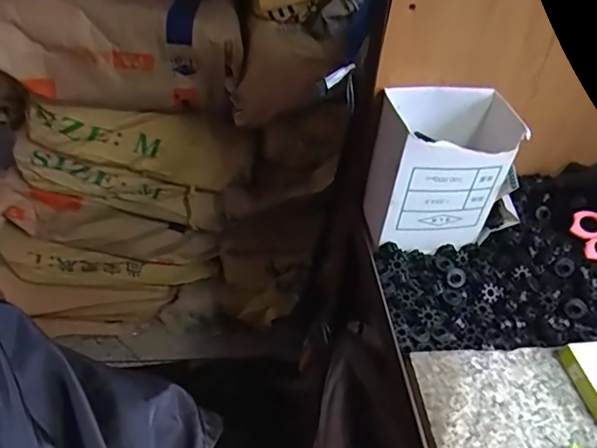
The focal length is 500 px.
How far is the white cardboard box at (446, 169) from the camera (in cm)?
51.8
